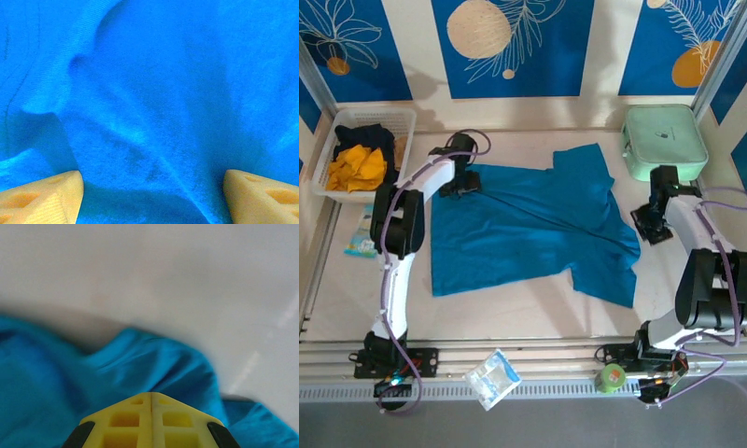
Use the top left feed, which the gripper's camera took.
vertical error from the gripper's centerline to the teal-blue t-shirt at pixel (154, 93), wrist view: up 43 millimetres
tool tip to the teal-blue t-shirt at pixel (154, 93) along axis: 11 millimetres
